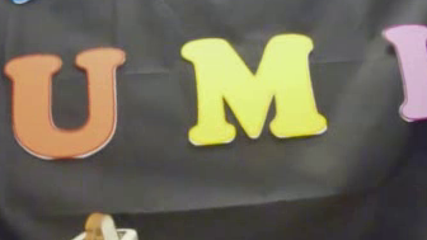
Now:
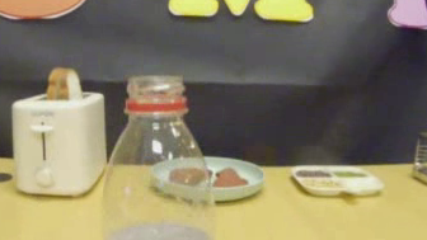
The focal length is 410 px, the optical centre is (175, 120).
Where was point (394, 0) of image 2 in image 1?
[405, 95]
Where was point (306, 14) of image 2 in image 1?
[320, 126]
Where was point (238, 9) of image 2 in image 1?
[254, 132]
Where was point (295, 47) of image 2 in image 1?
[312, 159]
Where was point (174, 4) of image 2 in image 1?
[194, 135]
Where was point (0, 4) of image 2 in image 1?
[33, 145]
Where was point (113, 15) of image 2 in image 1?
[139, 150]
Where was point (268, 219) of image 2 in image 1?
out of view
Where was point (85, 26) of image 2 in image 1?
[114, 161]
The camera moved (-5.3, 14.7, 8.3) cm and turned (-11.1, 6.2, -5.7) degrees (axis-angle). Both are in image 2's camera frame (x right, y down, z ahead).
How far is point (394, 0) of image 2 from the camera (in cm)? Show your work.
Match in image 1: (405, 95)
Lens distortion: too large to triangulate
Depth ≈ 92.2 cm
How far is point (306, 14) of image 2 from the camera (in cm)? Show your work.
Match in image 1: (320, 126)
Lens distortion: too large to triangulate
Depth ≈ 93.0 cm
